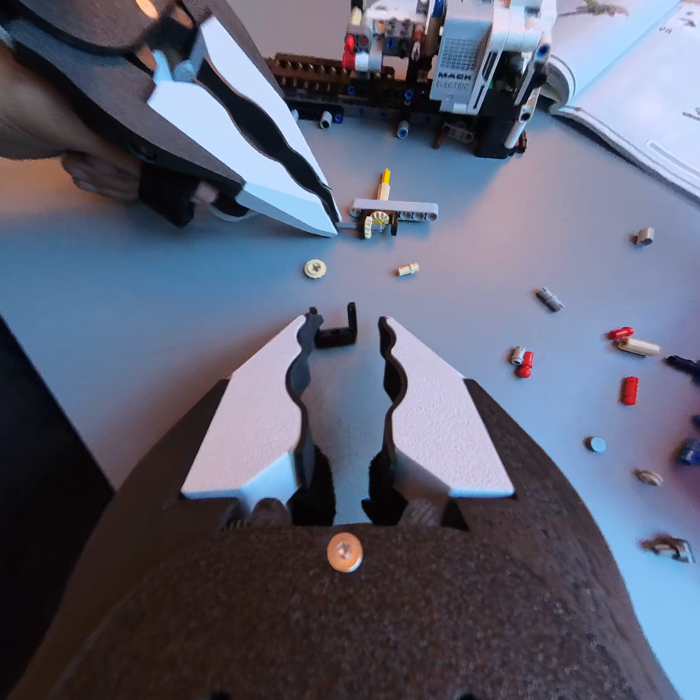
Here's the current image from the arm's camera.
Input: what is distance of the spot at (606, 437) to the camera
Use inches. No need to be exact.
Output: Approximately 6in.
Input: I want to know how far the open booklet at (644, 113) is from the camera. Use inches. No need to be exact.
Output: Approximately 8in.
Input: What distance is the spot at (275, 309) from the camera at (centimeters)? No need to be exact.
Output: Approximately 17cm.
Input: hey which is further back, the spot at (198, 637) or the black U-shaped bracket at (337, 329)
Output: The black U-shaped bracket at (337, 329).
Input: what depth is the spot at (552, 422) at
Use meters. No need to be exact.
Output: Approximately 0.15m.
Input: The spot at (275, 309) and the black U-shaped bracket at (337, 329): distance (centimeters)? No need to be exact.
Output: Approximately 4cm.
